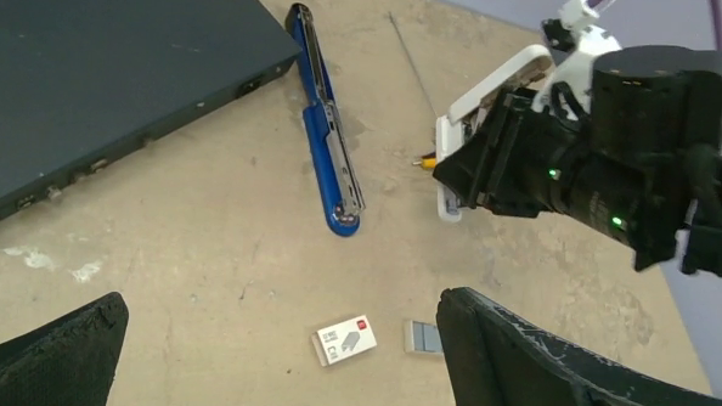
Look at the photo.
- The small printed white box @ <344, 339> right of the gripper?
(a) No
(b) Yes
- b
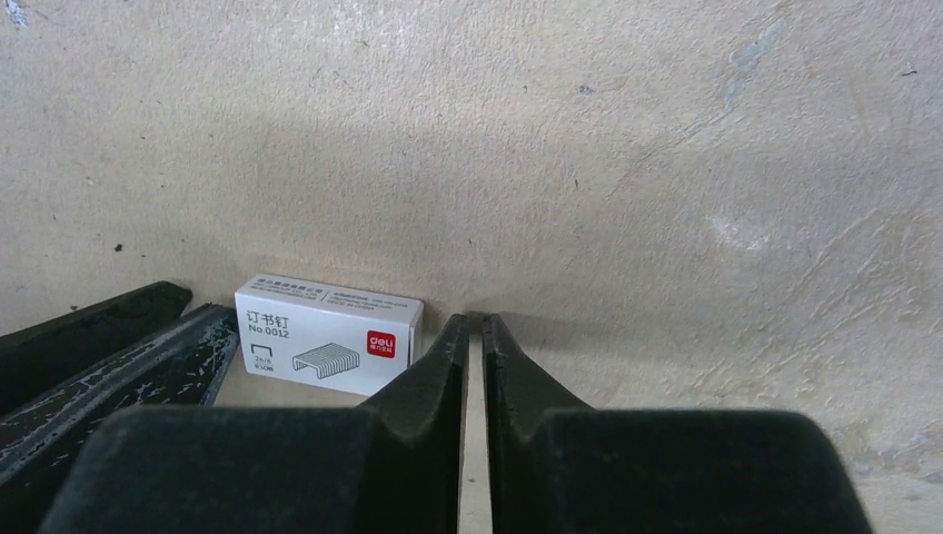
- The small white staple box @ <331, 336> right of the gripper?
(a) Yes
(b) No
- b
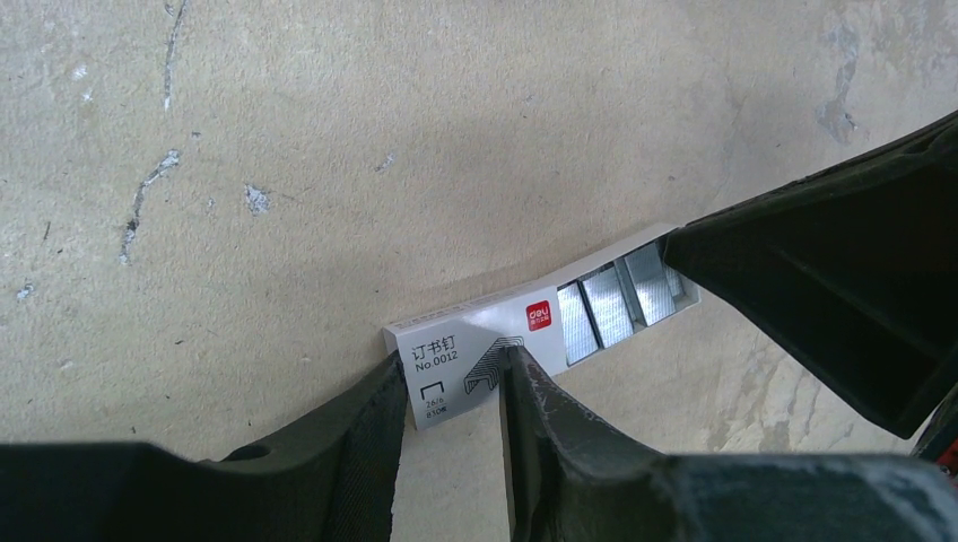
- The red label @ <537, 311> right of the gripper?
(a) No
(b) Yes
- b
